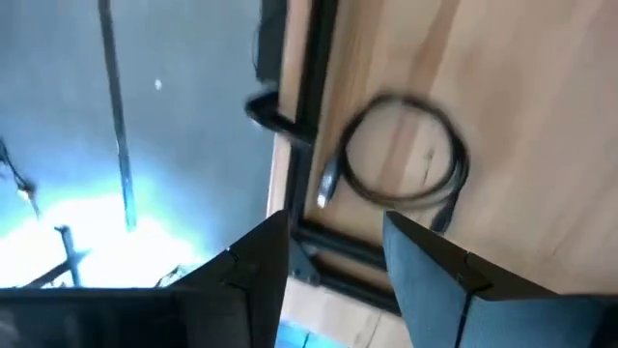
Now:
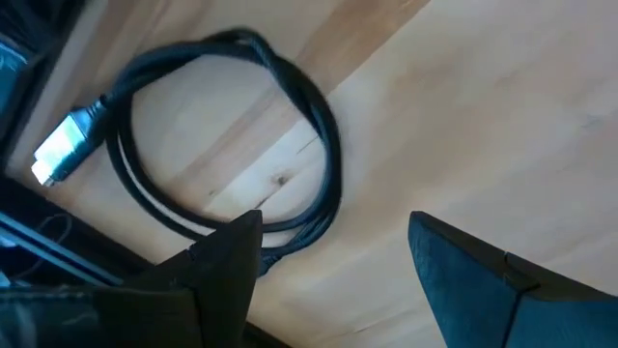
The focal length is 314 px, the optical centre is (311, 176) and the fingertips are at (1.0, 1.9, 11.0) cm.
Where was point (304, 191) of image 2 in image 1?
[446, 157]
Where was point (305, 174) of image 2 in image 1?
[440, 146]
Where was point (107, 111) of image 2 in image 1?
[336, 163]
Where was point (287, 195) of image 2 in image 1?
[439, 162]
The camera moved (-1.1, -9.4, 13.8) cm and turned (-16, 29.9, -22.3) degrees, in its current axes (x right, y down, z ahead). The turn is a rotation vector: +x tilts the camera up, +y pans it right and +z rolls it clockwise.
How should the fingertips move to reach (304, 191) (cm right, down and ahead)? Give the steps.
Match in image 1: (446, 157)
Lens distortion: small
With the camera's turn undone = (446, 157) rotated by (16, -29.9, 22.3) degrees = (293, 91)
Parallax in y = 91 - 191 = -100 px
Pixels from centre = 91 - 176 = -85 px
Depth = (focal length · move down - pixels from centre · move ahead) / parallax = (314 · (-9.4) - (-85) · 13.8) / (-100) = (-2951.6 - (-1173)) / (-100) = -1778.6 / (-100) = 17.8 cm
Right of the camera = (x - centre x) · depth / focal length = (304 - 311) · 17.8 / 314 = -0.4 cm
Down from the camera = (y - centre y) · depth / focal length = (191 - 176) · 17.8 / 314 = 0.9 cm
Offset = (right, down, depth) - fingertips = (-0.4, 0.9, 17.8) - (1.0, 1.9, 11.0) = (-1.4, -1.0, 6.8) cm
If I closed now, would that point be between the fingertips? no
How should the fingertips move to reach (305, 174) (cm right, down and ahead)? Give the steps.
Match in image 1: (440, 146)
Lens distortion: small
With the camera's turn undone = (440, 146) rotated by (16, -29.9, 22.3) degrees = (293, 79)
Parallax in y = 79 - 174 = -95 px
Pixels from centre = 79 - 176 = -97 px
Depth = (focal length · move down - pixels from centre · move ahead) / parallax = (314 · (-9.4) - (-97) · 13.8) / (-95) = (-2951.6 - (-1338.6)) / (-95) = -1613 / (-95) = 17.0 cm
Right of the camera = (x - centre x) · depth / focal length = (305 - 311) · 17.0 / 314 = -0.3 cm
Down from the camera = (y - centre y) · depth / focal length = (174 - 176) · 17.0 / 314 = -0.1 cm
Offset = (right, down, depth) - fingertips = (-0.3, -0.1, 17.0) - (1.0, 1.9, 11.0) = (-1.3, -2.0, 6.0) cm
If I closed now, would that point be between the fingertips? no
